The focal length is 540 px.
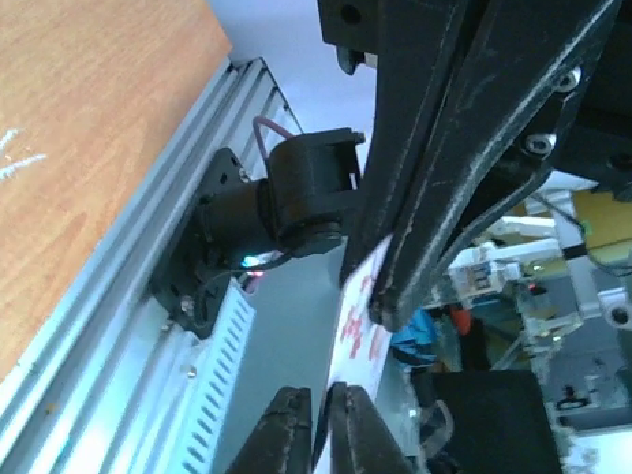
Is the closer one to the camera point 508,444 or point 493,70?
point 493,70

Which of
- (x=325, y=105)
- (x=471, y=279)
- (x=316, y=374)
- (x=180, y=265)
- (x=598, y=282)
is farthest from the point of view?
(x=471, y=279)

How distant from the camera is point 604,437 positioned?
330.4 centimetres

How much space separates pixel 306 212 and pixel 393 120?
286mm

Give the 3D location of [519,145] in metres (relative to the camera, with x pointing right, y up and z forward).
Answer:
(0.050, 0.023, 0.131)

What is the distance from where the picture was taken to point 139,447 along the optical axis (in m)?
0.341

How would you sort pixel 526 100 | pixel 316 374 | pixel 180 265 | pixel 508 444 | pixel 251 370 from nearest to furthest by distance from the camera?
pixel 526 100 < pixel 180 265 < pixel 251 370 < pixel 316 374 < pixel 508 444

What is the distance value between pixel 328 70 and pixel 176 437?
49.8 cm

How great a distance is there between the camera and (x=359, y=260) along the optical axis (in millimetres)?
101

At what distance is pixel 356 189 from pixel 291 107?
15.19 inches

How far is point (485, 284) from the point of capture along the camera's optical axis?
3.270ft

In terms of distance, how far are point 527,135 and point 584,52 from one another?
0.095 feet

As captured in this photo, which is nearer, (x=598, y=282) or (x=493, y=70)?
(x=493, y=70)

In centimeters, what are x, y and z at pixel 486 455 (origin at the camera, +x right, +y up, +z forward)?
(45.5, -58.1, 142.6)

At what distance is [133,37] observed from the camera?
0.454m

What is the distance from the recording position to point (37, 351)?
0.973ft

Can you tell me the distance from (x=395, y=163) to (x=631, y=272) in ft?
2.568

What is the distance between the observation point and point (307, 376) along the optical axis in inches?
22.88

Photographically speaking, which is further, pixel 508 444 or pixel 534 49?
pixel 508 444

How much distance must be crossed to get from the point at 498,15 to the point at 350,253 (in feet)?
0.175

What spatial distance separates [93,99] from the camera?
39.0cm

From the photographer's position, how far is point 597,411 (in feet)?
10.719

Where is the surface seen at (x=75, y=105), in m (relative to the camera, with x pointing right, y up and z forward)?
(-0.168, 0.092, 0.370)
